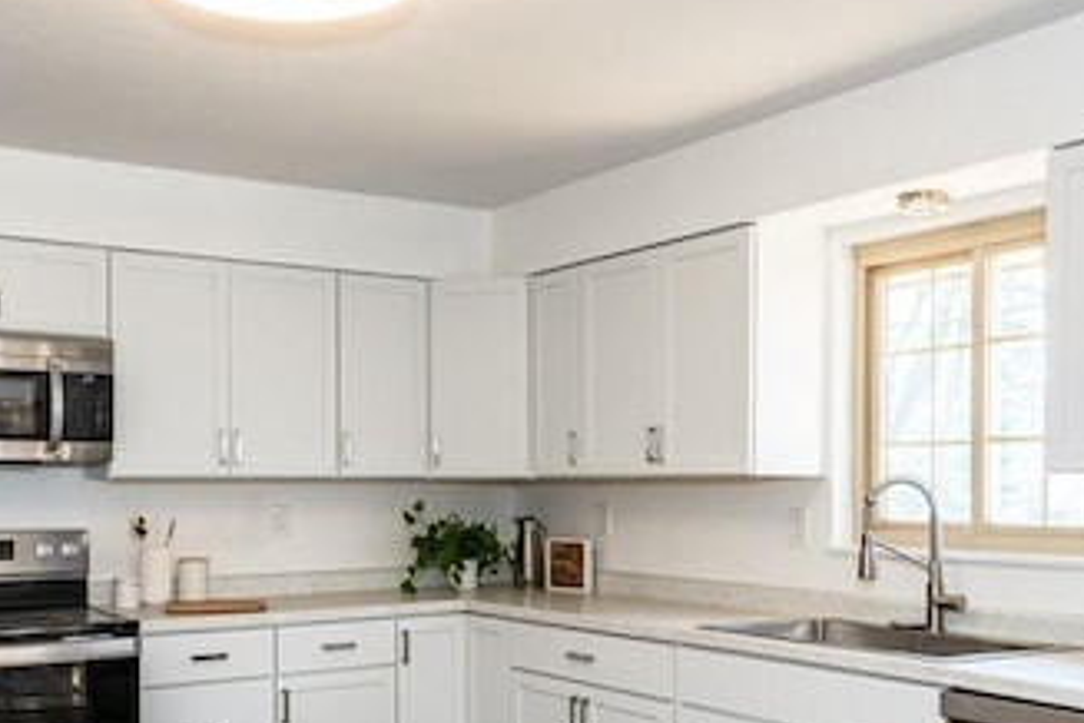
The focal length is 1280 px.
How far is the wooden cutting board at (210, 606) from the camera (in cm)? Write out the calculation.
Endpoints: (165, 606), (267, 606)
True span: about 34.5 cm
Span in the image = 267 - 165 = 102 px
Depth = focal length * true span / span in the image = 1280 * 34.5 / 102 = 432.9 cm
